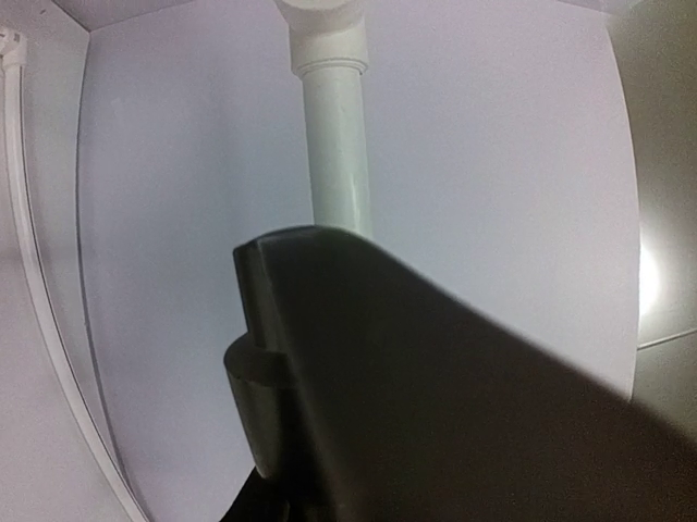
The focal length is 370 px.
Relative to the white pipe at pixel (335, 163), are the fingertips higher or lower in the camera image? lower
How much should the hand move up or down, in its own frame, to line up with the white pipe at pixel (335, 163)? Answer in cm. up 5.9 centimeters
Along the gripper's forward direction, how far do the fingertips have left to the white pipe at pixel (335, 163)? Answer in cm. 8.4 centimeters
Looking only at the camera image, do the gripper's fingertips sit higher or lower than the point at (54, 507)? higher
